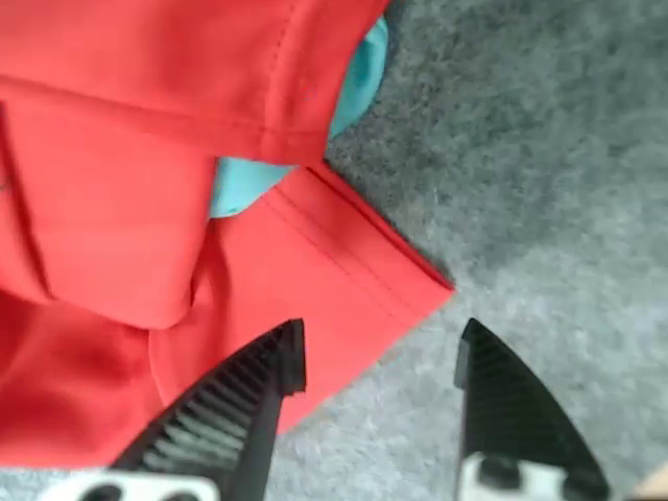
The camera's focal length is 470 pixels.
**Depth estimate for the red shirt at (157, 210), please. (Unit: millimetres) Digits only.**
106

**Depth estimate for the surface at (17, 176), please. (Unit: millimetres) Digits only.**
97

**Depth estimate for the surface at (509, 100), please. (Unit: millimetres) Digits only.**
126

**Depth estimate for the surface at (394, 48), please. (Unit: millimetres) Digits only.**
127

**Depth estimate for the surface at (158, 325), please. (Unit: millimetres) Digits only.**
140

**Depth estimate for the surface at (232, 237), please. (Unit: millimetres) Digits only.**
149

